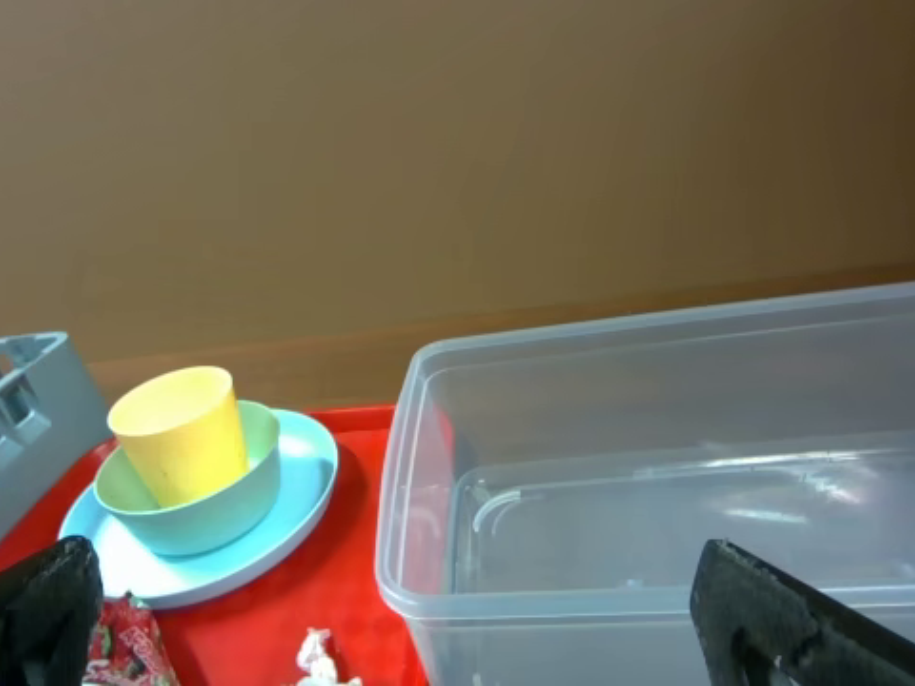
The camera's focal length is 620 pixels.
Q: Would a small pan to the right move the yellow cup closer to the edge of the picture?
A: yes
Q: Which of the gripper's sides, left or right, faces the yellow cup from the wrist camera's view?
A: left
